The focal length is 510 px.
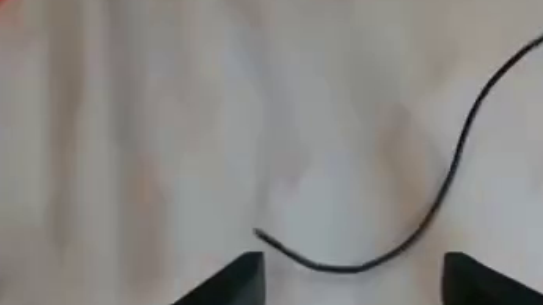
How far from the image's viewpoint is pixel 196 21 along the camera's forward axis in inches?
16.43

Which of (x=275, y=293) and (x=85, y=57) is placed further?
(x=85, y=57)

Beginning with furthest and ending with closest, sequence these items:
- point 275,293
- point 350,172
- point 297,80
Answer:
point 297,80, point 350,172, point 275,293

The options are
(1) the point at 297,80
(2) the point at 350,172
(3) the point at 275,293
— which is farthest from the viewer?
(1) the point at 297,80

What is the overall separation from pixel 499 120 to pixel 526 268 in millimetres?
106

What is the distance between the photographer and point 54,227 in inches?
13.61

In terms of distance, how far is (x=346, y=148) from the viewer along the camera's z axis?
1.152 ft

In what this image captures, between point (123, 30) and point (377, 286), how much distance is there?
28.0cm

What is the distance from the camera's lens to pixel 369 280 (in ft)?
1.007

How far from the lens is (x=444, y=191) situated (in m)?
0.329

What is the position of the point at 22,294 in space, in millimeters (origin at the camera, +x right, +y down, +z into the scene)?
(-156, 90, 326)

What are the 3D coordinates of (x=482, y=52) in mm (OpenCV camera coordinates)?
(160, -75, 377)

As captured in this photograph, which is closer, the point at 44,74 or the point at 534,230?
the point at 534,230

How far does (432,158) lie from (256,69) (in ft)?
0.478

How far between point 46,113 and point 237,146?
147 millimetres

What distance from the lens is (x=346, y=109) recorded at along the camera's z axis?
0.365m

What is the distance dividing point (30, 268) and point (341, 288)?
0.200 metres

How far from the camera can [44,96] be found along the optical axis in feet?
1.303

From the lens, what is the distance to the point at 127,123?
14.90 inches

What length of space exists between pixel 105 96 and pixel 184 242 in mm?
134

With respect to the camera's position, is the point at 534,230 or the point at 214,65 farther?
the point at 214,65

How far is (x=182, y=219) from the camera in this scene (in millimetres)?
339

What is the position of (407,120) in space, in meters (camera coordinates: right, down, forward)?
(0.097, -0.023, 0.356)
